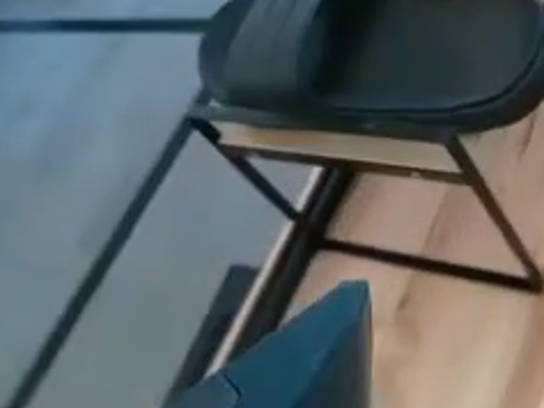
| depth of pixel (109, 324) | 2.01 meters |
| farther from camera (pixel (83, 212) vs pixel (33, 88)) | pixel (33, 88) |
| camera-to-pixel (425, 157) distance | 0.40 meters |
| pixel (125, 92) camera range | 2.63 meters |
| pixel (345, 278) distance to camera | 0.60 meters |
| pixel (533, 12) depth estimate | 0.38 meters |
| Distance (pixel (345, 278), pixel (125, 92)) | 2.15 meters |
